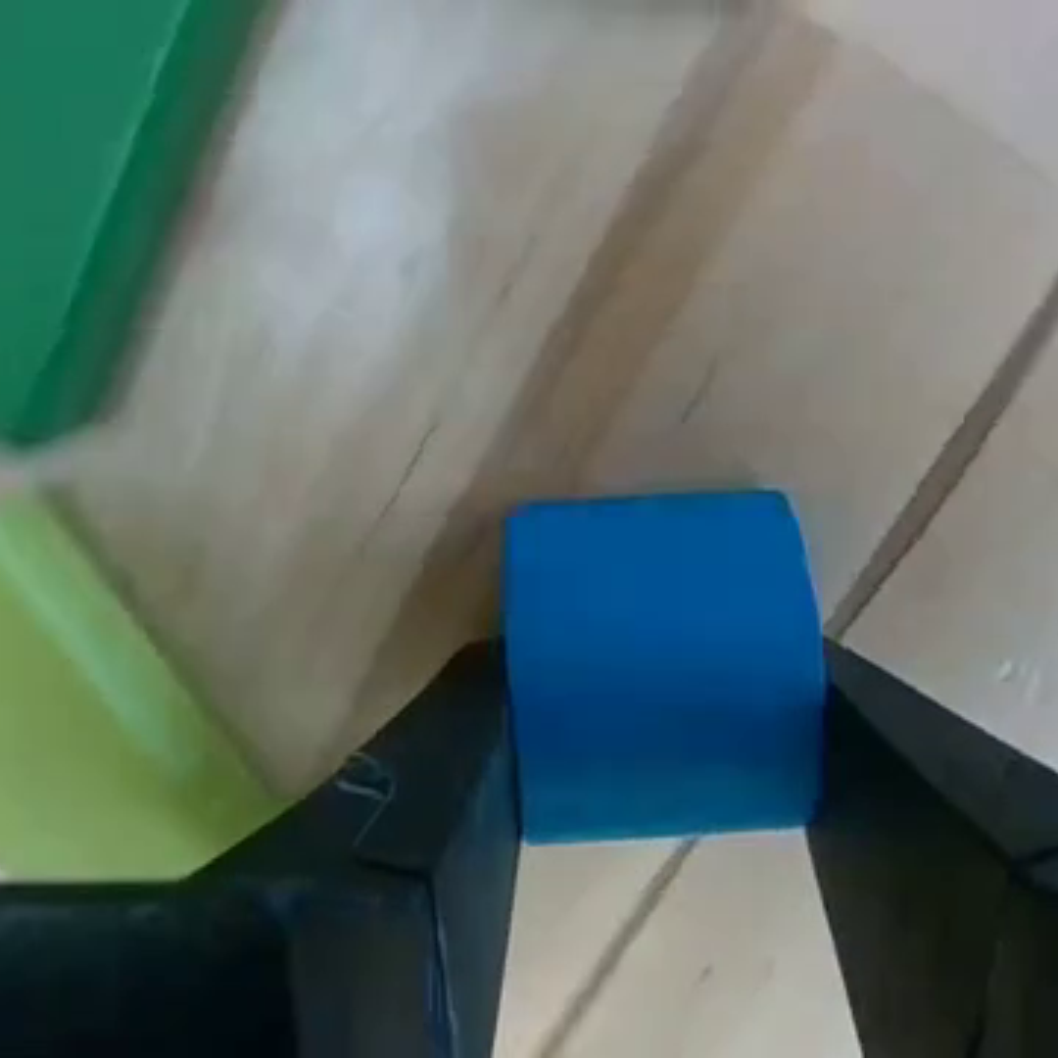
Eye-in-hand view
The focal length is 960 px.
Tap the green block near (30, 107) on its side farthest from the blue block near (662, 627). Does it scoot right or left as the camera sees it? Answer: right
As a diptych made by cutting this image in two, which panel shows the green block near (30, 107), left or right? Answer: left
